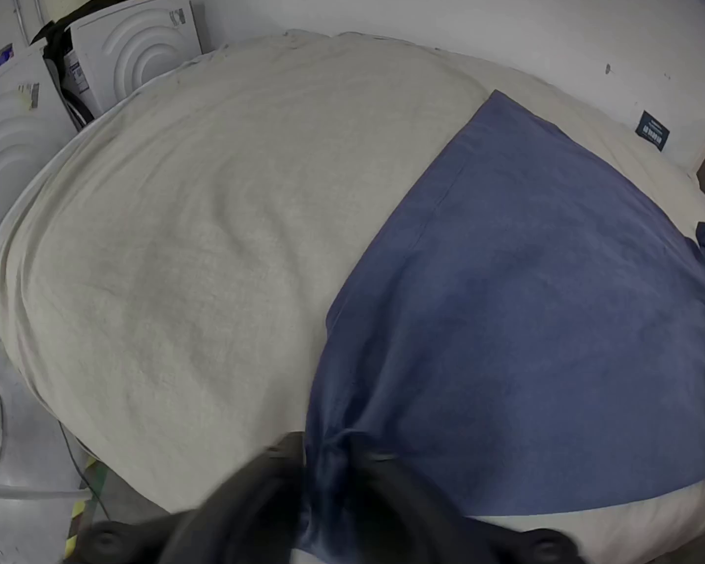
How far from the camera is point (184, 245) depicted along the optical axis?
166mm

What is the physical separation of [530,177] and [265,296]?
24.4cm

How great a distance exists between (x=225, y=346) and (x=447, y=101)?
1.220ft

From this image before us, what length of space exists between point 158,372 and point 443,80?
51.7cm

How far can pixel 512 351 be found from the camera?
13.5cm

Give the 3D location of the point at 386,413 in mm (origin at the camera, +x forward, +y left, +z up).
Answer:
(119, -16, -61)

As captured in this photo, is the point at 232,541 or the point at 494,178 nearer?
the point at 232,541

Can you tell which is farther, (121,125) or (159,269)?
(121,125)

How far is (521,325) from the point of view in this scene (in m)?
0.14

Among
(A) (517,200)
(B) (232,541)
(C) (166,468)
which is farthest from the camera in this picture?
(A) (517,200)

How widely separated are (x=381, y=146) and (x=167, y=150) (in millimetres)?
228

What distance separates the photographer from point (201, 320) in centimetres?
13.7

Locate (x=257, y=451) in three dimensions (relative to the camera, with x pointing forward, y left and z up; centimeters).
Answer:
(10.4, 4.1, -7.4)

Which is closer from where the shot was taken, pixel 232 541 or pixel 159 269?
pixel 232 541

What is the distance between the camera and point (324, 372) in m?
0.12

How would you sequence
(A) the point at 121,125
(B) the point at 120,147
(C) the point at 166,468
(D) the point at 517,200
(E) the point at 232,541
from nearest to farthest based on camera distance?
(E) the point at 232,541 → (C) the point at 166,468 → (D) the point at 517,200 → (B) the point at 120,147 → (A) the point at 121,125

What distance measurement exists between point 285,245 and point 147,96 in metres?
0.61

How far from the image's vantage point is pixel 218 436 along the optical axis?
0.348 feet

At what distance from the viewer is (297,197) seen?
0.19 meters

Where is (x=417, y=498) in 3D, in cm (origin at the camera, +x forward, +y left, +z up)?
(5.6, -1.8, -5.5)

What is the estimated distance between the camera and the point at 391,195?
19.1cm

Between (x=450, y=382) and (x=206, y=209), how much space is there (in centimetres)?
19.6

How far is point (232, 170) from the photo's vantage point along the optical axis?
0.21m
